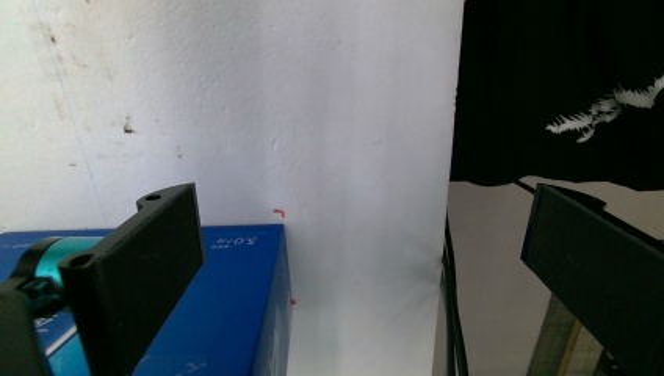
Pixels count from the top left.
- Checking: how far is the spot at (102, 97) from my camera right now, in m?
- around 0.257 meters
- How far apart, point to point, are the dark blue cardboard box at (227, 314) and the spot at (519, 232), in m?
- around 1.067 meters
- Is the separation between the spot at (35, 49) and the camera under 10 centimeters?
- nope
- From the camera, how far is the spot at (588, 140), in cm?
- around 34.3 centimeters
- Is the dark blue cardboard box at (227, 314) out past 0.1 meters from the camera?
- yep
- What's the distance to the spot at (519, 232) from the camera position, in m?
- around 1.048 meters
